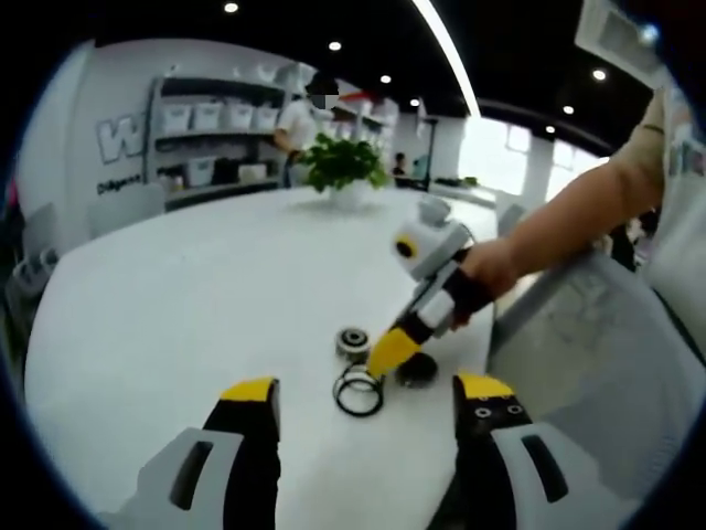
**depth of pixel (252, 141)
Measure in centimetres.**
231.8 centimetres.

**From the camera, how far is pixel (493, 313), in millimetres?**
361 millimetres.

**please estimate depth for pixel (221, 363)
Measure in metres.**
0.213 metres.

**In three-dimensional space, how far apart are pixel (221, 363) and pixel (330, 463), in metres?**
0.158 metres.

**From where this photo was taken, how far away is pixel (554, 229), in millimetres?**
212 millimetres.

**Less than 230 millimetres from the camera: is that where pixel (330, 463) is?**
Yes.

